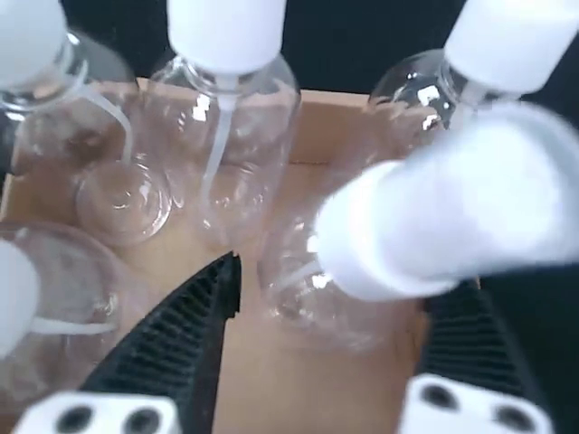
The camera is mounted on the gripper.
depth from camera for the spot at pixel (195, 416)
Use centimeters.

8.1 cm.

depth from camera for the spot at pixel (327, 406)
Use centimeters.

16.6 cm.

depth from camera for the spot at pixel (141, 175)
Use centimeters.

18.0 cm.

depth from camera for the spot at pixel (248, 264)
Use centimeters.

18.0 cm.

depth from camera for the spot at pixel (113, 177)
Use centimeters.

17.8 cm.

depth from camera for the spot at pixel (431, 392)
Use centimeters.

7.8 cm.

